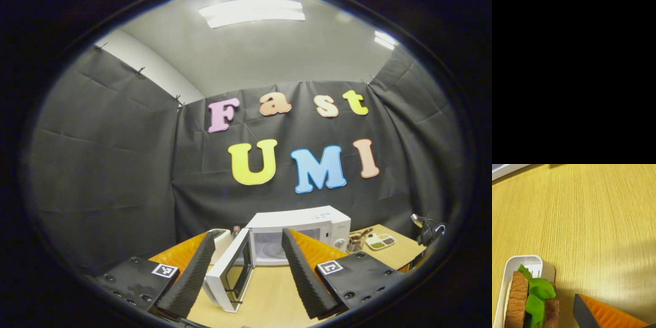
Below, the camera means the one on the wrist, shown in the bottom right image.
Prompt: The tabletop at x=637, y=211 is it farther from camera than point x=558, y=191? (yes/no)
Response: no

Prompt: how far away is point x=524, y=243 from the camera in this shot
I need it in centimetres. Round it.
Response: 31 centimetres

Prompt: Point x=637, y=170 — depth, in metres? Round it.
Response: 0.28 metres

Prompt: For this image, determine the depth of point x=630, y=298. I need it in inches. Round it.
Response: 8 inches

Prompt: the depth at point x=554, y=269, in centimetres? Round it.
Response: 26 centimetres

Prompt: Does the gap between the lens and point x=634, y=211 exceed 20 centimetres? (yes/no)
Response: yes

